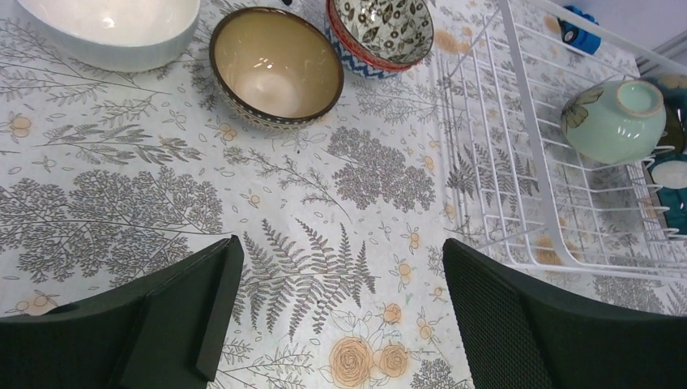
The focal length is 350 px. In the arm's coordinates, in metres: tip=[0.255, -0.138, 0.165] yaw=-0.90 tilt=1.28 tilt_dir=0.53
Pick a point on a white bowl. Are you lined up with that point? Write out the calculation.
White bowl: pixel (155, 28)
Going straight down, the gripper lands at: (263, 285)
Gap right in the image ≈ -0.117 m
Gap up in the image ≈ 0.211 m
Image right, in the arm's axes = (cos(yaw), sin(yaw)) = (cos(-0.90), sin(-0.90)) = (0.622, -0.783)
Image up, in the arm's axes = (-sin(yaw), cos(yaw)) = (0.783, 0.622)
Move = gap right × image right + gap up × image up = -0.117 × (0.622, -0.783) + 0.211 × (0.783, 0.622) = (0.092, 0.223) m
Goal = tip + move = (0.255, -0.138) + (0.092, 0.223) = (0.347, 0.085) m
Length of the move = √(0.092² + 0.223²) = 0.241 m
Lined up (within 0.02 m)? 0.241 ≥ 0.02, so no
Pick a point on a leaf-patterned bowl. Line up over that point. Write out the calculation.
Leaf-patterned bowl: pixel (387, 24)
Going straight down, the gripper lands at: (263, 285)
Gap right in the image ≈ 0.107 m
Gap up in the image ≈ 0.291 m
Image right, in the arm's axes = (cos(yaw), sin(yaw)) = (cos(-0.90), sin(-0.90)) = (0.622, -0.783)
Image up, in the arm's axes = (-sin(yaw), cos(yaw)) = (0.783, 0.622)
Move = gap right × image right + gap up × image up = 0.107 × (0.622, -0.783) + 0.291 × (0.783, 0.622) = (0.294, 0.097) m
Goal = tip + move = (0.255, -0.138) + (0.294, 0.097) = (0.549, -0.041) m
Length of the move = √(0.294² + 0.097²) = 0.310 m
Lined up before the move (within 0.02 m)? 0.310 ≥ 0.02, so no
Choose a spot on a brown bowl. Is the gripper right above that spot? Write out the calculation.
Brown bowl: pixel (278, 70)
Going straight down, the gripper lands at: (263, 285)
Gap right in the image ≈ -0.006 m, after correcting for the viewing angle (in raw pixels, the point is right of the landing spot)
Gap up in the image ≈ 0.204 m
Image right, in the arm's axes = (cos(yaw), sin(yaw)) = (cos(-0.90), sin(-0.90)) = (0.622, -0.783)
Image up, in the arm's axes = (-sin(yaw), cos(yaw)) = (0.783, 0.622)
Move = gap right × image right + gap up × image up = -0.006 × (0.622, -0.783) + 0.204 × (0.783, 0.622) = (0.156, 0.132) m
Goal = tip + move = (0.255, -0.138) + (0.156, 0.132) = (0.411, -0.006) m
Length of the move = √(0.156² + 0.132²) = 0.204 m
Lined up (within 0.02 m)? 0.204 ≥ 0.02, so no
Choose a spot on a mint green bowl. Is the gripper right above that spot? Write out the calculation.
Mint green bowl: pixel (614, 115)
Going straight down, the gripper lands at: (263, 285)
Gap right in the image ≈ 0.386 m
Gap up in the image ≈ 0.210 m
Image right, in the arm's axes = (cos(yaw), sin(yaw)) = (cos(-0.90), sin(-0.90)) = (0.622, -0.783)
Image up, in the arm's axes = (-sin(yaw), cos(yaw)) = (0.783, 0.622)
Move = gap right × image right + gap up × image up = 0.386 × (0.622, -0.783) + 0.210 × (0.783, 0.622) = (0.405, -0.172) m
Goal = tip + move = (0.255, -0.138) + (0.405, -0.172) = (0.660, -0.310) m
Length of the move = √(0.405² + (-0.172)²) = 0.440 m
Lined up (within 0.02 m)? 0.440 ≥ 0.02, so no
